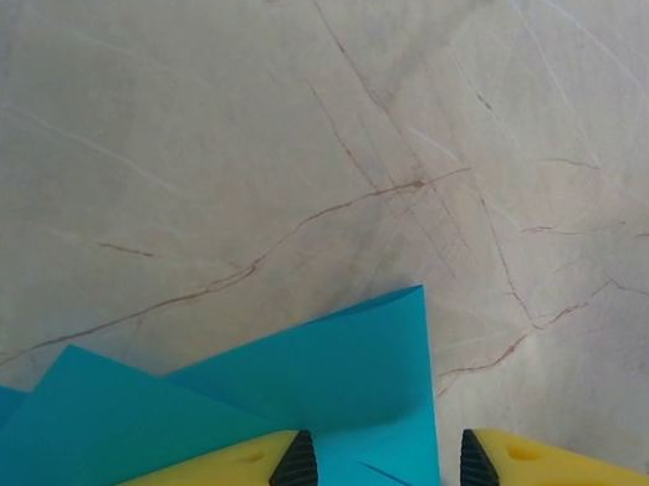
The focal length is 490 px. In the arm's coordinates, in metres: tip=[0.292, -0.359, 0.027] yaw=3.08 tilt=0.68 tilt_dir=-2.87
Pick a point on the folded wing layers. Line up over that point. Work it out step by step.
Folded wing layers: at (349, 379)
Where the gripper would land: (361, 436)
Gap right in the image ≈ -0.003 m
Gap up in the image ≈ 0.013 m
Image right, in the arm's axes = (cos(yaw), sin(yaw)) = (cos(3.08), sin(3.08)) = (-0.998, 0.062)
Image up, in the arm's axes = (-sin(yaw), cos(yaw)) = (-0.062, -0.998)
Move = gap right × image right + gap up × image up = -0.003 × (-0.998, 0.062) + 0.013 × (-0.062, -0.998) = (0.002, -0.013) m
Goal = tip + move = (0.292, -0.359) + (0.002, -0.013) = (0.294, -0.372) m
Distance to move = √(0.002² + (-0.013)²) = 0.013 m
Lined up to begin with (within 0.02 m)? 0.013 < 0.02, so yes
